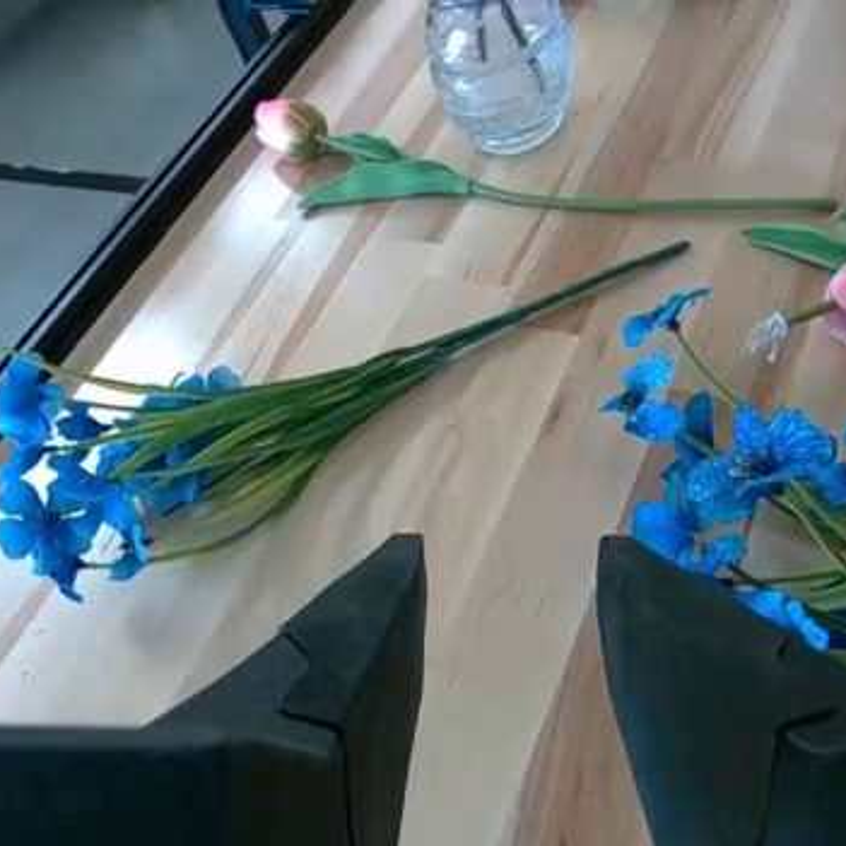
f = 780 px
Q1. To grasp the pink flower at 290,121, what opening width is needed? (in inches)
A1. roughly 1.7 in

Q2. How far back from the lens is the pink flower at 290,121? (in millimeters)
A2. Maybe 452 mm.

